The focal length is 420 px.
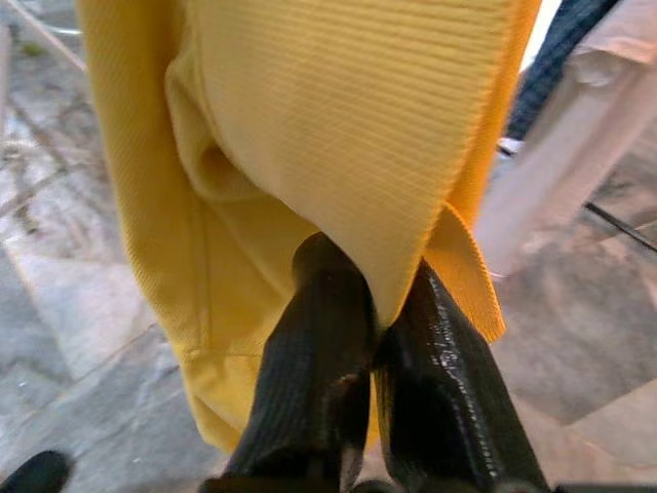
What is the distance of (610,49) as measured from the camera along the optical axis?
441 mm

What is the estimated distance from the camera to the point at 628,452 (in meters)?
0.745

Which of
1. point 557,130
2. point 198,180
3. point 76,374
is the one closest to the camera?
point 198,180

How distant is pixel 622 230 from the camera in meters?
1.038

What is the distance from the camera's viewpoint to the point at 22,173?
0.910 metres

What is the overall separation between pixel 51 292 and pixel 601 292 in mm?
1135

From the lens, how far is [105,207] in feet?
2.902

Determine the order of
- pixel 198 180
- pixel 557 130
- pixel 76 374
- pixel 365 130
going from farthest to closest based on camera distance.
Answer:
pixel 76 374 > pixel 557 130 > pixel 198 180 > pixel 365 130

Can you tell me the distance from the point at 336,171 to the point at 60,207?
39.03 inches

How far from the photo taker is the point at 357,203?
0.061 meters

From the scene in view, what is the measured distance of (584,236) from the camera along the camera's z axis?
3.337ft

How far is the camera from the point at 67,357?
696mm

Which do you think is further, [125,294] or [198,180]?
[125,294]

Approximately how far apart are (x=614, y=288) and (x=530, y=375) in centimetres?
33.0

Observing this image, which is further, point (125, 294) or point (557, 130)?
point (125, 294)

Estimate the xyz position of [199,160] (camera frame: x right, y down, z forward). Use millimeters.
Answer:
(-31, -20, 98)

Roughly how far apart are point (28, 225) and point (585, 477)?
45.00 inches

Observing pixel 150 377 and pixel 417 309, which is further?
pixel 150 377

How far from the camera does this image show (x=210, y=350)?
12.7cm

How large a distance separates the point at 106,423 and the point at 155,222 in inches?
26.86

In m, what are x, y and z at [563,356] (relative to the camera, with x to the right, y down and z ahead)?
(0.467, 0.228, 0.828)

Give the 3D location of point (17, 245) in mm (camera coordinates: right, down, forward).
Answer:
(-611, 5, 808)

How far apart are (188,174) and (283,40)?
51 mm
